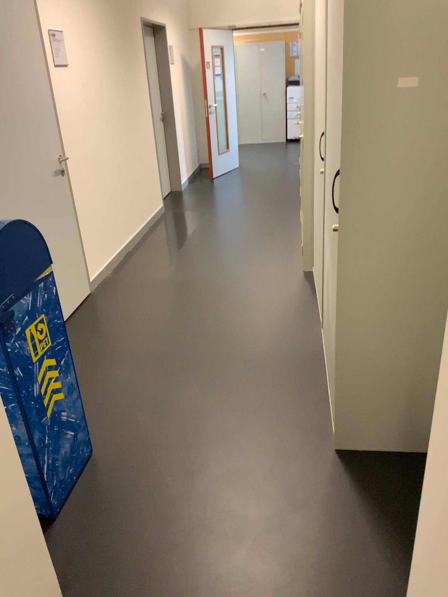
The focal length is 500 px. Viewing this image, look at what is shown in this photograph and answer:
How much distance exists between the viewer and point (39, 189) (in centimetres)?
301

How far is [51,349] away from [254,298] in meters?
1.91

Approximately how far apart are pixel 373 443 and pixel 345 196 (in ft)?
3.42

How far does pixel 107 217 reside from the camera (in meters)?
4.14

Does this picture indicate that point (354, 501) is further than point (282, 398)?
No

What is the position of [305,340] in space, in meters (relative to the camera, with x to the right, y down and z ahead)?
(0.49, 0.29, 2.95)

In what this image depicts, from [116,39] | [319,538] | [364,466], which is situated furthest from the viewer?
[116,39]

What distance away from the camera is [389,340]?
6.08 ft

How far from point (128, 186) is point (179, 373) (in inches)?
99.4

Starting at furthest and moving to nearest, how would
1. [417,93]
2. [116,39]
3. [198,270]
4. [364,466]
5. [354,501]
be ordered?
[116,39]
[198,270]
[364,466]
[354,501]
[417,93]

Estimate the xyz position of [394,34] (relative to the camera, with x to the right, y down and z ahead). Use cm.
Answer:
(50, -75, 144)

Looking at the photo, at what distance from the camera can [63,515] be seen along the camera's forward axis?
73.4 inches

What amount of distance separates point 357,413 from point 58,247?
7.23 feet

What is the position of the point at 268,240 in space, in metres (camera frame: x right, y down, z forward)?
(0.43, -0.49, 4.66)

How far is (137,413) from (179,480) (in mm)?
507

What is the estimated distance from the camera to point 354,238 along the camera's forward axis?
1.72 meters

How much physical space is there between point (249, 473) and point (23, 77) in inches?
96.1

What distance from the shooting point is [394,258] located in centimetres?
172

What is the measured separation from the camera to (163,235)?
16.4 ft

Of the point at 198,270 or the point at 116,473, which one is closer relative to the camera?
the point at 116,473

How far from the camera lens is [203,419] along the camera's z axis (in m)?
2.33

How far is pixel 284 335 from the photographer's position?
301 cm

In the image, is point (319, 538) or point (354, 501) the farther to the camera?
point (354, 501)
